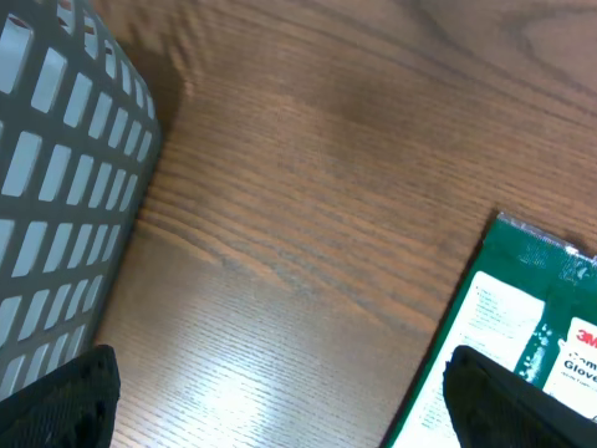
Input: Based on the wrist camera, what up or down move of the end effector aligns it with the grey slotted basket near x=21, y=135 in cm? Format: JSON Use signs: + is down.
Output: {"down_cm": -3.5}
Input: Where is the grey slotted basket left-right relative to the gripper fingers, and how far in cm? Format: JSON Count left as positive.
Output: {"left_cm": 10.0}
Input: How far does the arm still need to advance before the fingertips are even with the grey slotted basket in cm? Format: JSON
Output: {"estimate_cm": 8.4}
